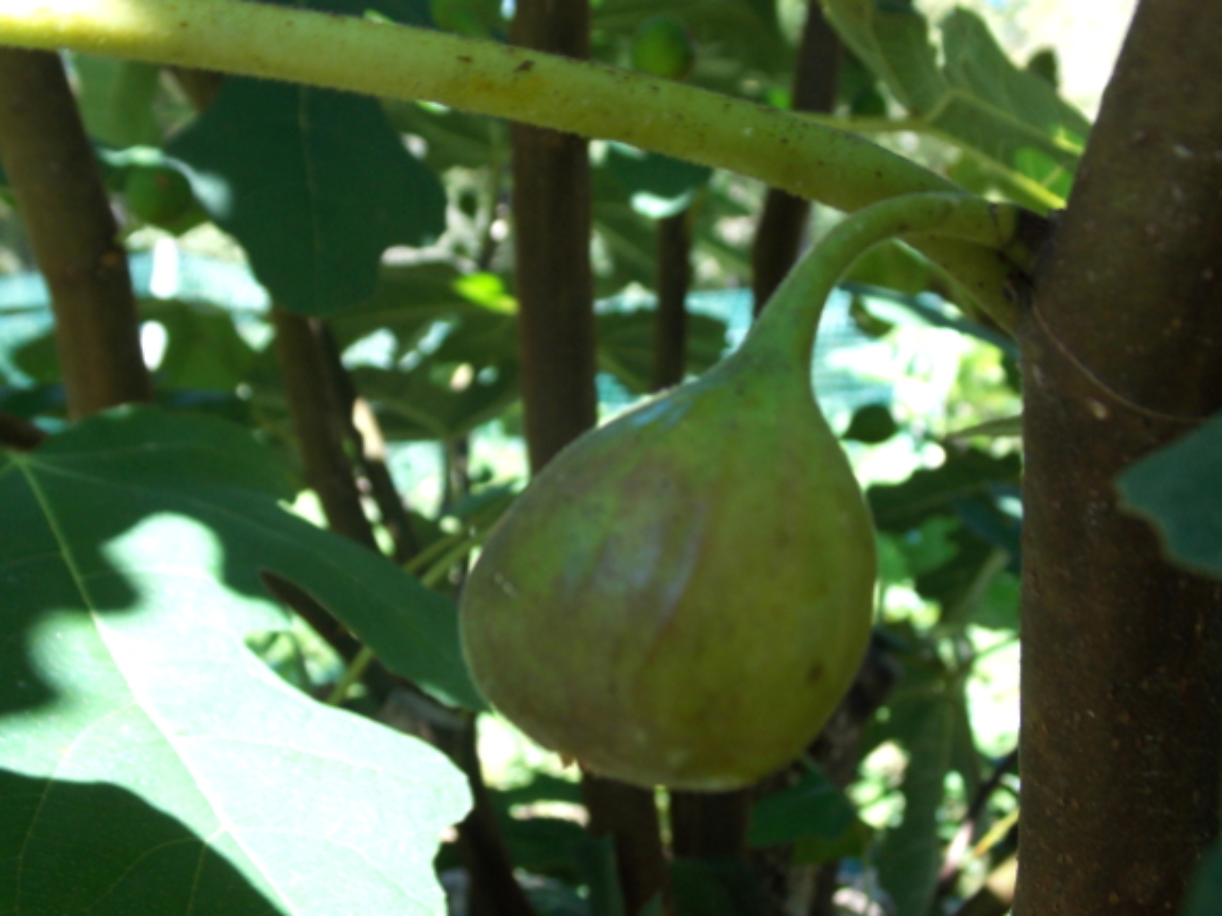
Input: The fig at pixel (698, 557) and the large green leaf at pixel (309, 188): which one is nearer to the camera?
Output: fig
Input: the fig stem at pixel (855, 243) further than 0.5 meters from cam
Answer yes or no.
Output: no
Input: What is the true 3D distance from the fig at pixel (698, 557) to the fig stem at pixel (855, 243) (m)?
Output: 0.039
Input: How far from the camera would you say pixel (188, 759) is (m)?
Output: 0.274
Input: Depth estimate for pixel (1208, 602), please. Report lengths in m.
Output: 0.218
